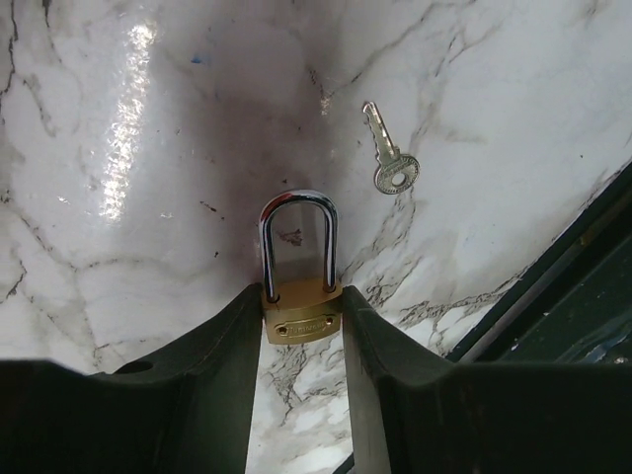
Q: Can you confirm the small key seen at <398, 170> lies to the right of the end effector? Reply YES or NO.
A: YES
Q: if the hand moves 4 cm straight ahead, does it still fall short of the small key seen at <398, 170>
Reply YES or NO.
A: NO
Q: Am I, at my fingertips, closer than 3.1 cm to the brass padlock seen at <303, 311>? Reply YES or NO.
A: YES
